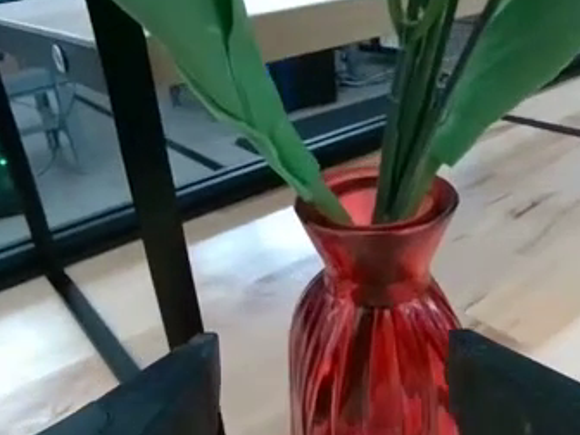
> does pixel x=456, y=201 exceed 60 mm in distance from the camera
yes
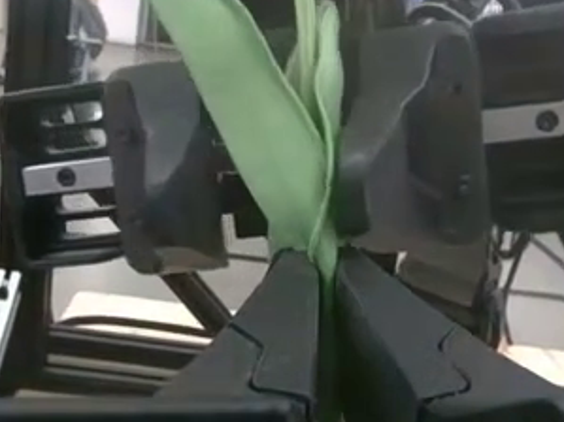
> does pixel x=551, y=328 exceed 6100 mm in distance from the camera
no
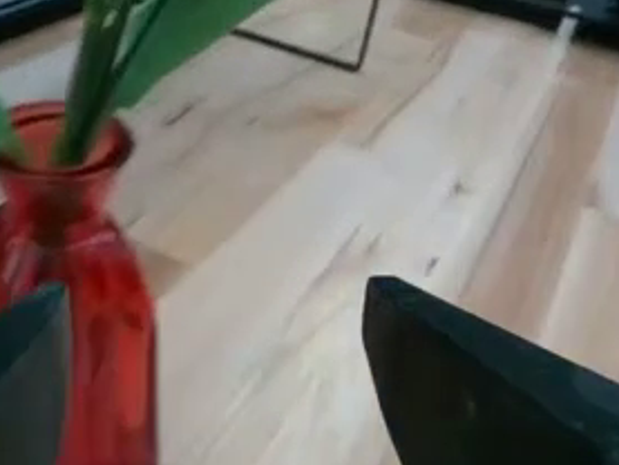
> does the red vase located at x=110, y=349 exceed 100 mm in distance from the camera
yes
